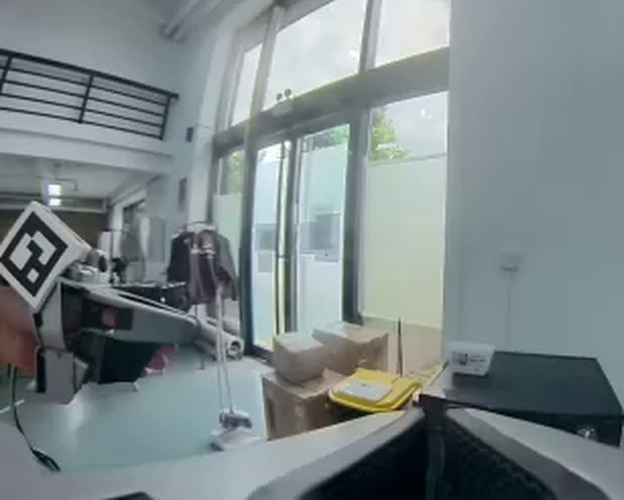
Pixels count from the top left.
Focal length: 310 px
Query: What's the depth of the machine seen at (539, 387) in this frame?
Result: 2.3 ft.
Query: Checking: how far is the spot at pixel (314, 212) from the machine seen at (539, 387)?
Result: approx 7.8 ft
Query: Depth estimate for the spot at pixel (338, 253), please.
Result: Maybe 8.6 ft.
